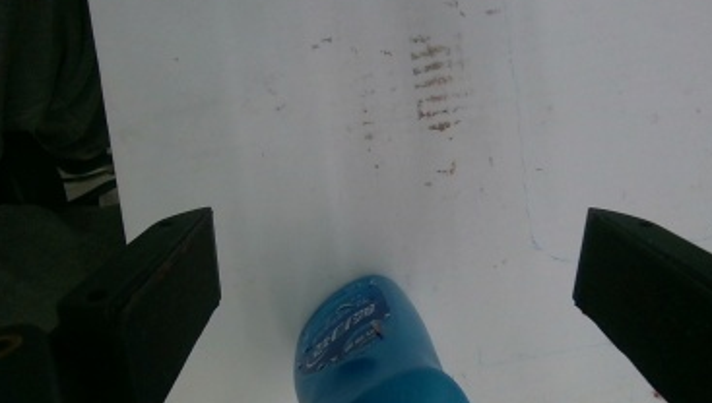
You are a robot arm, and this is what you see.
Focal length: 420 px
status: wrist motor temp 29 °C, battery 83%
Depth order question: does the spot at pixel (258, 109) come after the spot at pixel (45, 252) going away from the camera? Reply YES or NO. NO
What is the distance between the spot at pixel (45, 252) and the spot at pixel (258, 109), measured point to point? about 27.3 cm
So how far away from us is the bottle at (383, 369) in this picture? about 17.6 cm
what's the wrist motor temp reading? 29 °C
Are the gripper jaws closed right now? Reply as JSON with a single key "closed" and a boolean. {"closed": false}
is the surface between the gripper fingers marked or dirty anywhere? Yes, it has brownish marks.
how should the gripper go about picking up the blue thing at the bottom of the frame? Center the jaws over it first, then close gently so the smooth plastic-looking body doesn't slip or get squashed.
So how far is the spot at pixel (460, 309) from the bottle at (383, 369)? about 16.6 cm
